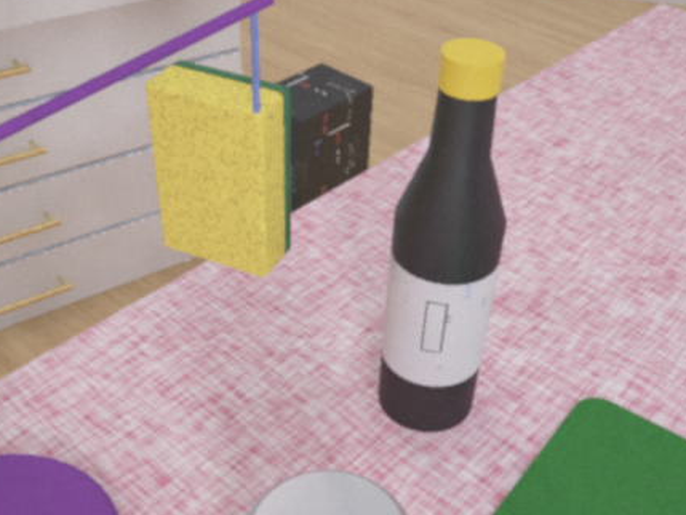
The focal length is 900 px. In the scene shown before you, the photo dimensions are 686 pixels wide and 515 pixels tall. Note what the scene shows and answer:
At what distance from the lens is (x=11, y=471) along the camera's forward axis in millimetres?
489

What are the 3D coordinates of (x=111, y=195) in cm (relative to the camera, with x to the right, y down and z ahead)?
(-37.8, -10.0, 148.4)

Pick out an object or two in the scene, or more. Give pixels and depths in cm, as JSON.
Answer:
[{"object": "sponge", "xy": [221, 165], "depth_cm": 42.3}, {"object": "bottle", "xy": [445, 250], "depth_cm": 45.7}]

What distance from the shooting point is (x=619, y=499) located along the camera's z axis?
0.50 m

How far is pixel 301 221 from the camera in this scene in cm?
71.0

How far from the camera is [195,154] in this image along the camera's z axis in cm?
42.6

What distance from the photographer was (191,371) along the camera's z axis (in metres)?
0.57

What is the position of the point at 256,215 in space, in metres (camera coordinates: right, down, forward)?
(-0.041, -0.020, 0.431)

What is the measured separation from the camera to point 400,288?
0.49 m

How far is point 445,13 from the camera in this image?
8.634 ft

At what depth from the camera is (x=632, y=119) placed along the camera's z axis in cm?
86.7
